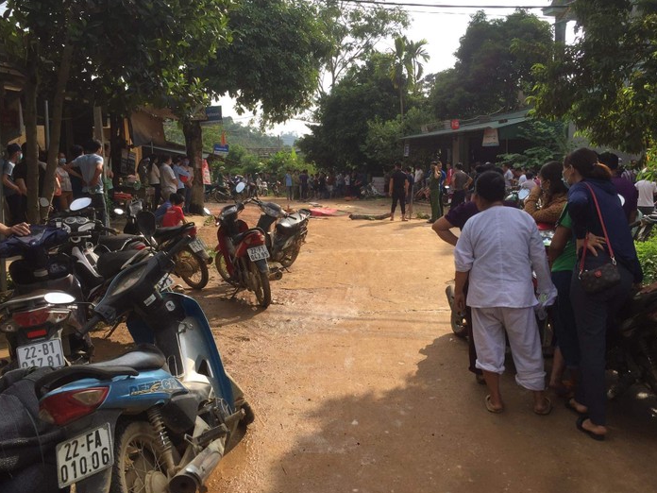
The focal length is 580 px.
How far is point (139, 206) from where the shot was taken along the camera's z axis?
754cm

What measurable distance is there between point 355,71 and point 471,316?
2878 cm

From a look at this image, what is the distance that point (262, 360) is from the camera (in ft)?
15.8

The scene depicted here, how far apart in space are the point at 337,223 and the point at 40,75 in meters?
9.27

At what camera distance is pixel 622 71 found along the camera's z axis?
18.5 feet

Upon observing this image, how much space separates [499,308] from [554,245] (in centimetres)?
56

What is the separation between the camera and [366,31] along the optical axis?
116 ft

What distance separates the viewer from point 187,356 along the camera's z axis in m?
3.16

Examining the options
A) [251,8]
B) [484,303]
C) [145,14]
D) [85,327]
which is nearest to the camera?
[85,327]

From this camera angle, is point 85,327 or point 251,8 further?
point 251,8

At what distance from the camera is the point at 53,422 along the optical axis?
1901 mm

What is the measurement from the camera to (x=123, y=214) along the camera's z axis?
6.92 metres

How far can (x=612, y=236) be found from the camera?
336 cm

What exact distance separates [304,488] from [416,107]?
1098 inches

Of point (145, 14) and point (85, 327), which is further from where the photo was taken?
point (145, 14)

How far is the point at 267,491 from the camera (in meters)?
2.91

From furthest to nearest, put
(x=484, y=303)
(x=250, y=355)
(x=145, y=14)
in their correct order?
(x=145, y=14), (x=250, y=355), (x=484, y=303)

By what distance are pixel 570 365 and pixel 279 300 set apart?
364 centimetres

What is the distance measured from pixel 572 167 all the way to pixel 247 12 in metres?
13.3

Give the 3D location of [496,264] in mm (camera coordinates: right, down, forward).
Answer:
(1043, 114, 3572)

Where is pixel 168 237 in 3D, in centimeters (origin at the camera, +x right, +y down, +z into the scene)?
(-174, -10, 638)

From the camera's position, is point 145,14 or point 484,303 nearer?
point 484,303

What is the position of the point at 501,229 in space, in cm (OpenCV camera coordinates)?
(107, -11, 358)
